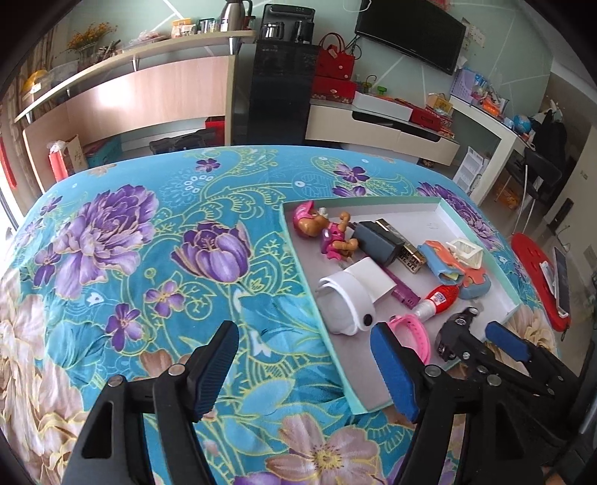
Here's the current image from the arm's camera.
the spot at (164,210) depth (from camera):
0.26 m
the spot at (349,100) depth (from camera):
1.21 m
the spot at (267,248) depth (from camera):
0.25 m
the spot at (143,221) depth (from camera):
0.25 m
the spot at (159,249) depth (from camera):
0.22 m
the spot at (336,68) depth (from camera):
1.03 m
